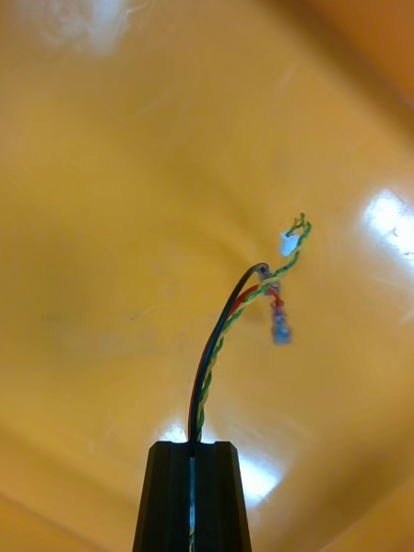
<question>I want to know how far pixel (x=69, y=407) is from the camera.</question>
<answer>6.8 in</answer>
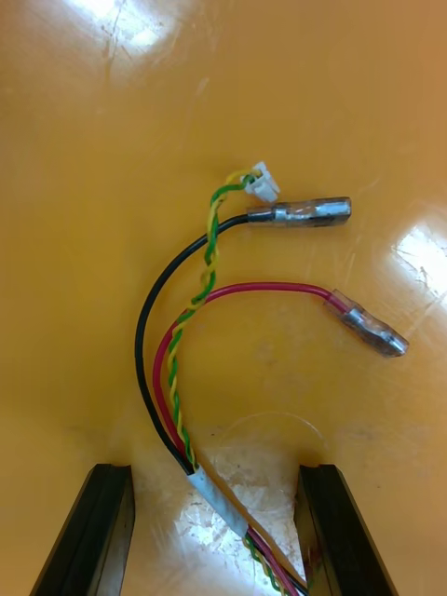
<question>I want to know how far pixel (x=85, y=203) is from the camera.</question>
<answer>3.3 in</answer>
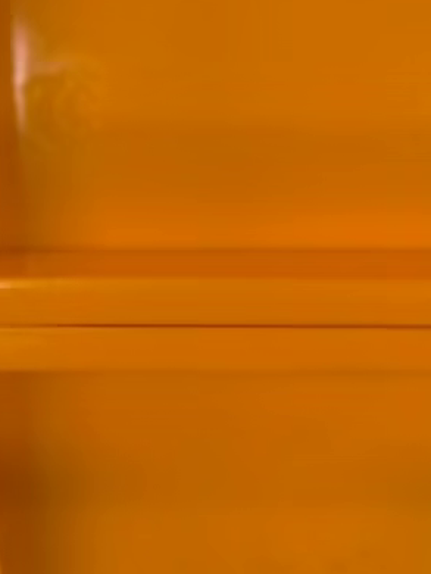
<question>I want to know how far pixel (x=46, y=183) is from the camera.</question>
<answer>9.8 in</answer>
